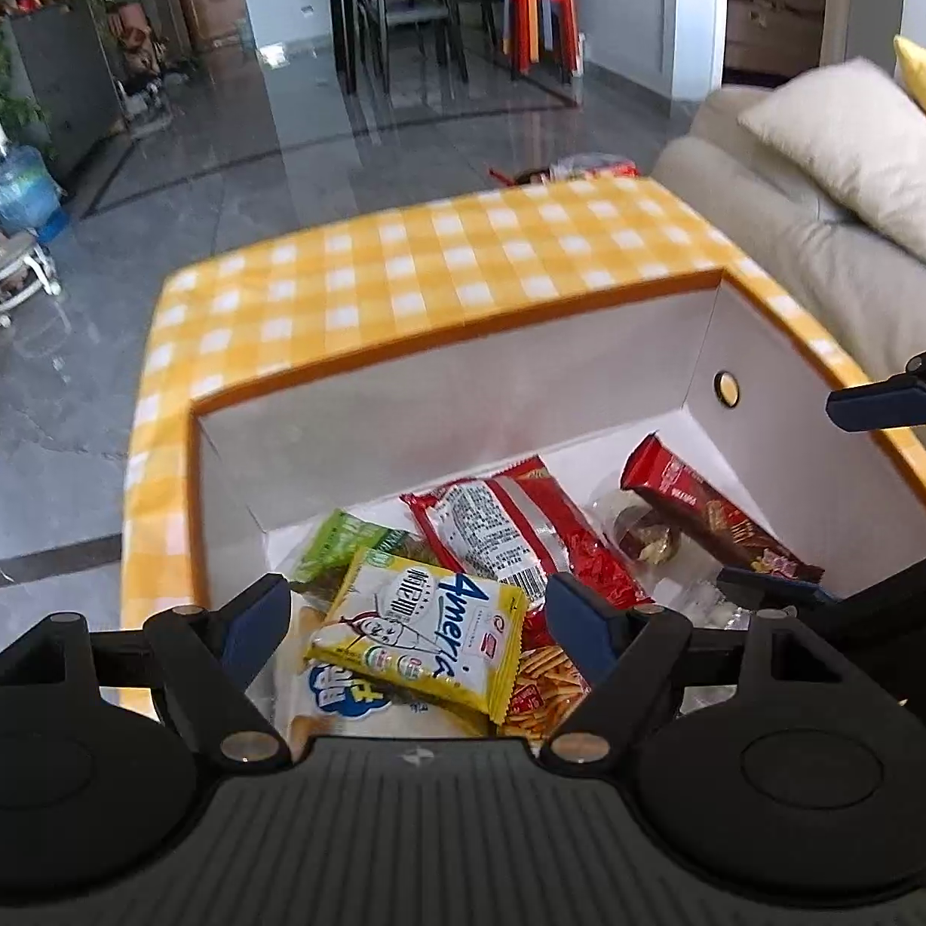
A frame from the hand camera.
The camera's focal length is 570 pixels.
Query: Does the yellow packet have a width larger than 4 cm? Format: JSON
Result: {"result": true}
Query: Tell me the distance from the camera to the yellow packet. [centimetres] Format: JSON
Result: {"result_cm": 21.3}
